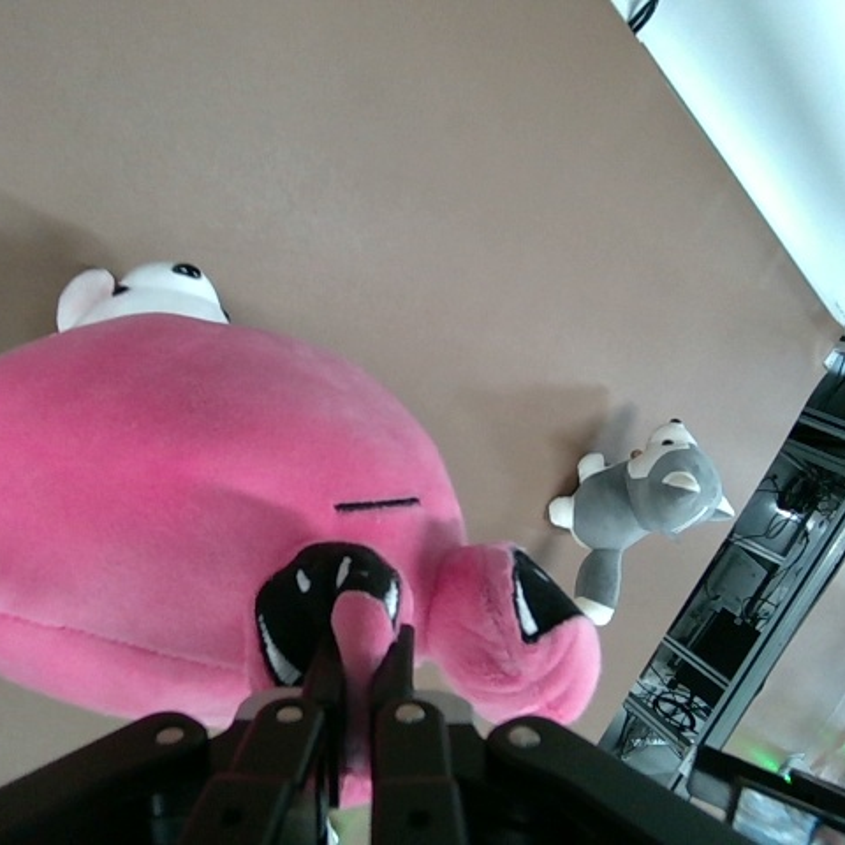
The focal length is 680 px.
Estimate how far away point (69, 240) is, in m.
0.464
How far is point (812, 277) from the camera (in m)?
1.034
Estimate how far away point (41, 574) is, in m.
0.170
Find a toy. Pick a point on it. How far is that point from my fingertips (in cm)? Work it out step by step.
Where the fingertips would meet: pixel (365, 688), depth ≈ 16.4 cm
Toy: pixel (146, 502), depth ≈ 17.7 cm
Forward = object depth - fingertip depth = 17.7 - 16.4 = 1.3 cm
Right of the fingertips ≈ -5.8 cm
Down from the fingertips ≈ -4.3 cm
Total distance = √(forward² + right² + down²) = √(1.3² + (-5.8)² + (-4.3)²) = 7.3 cm
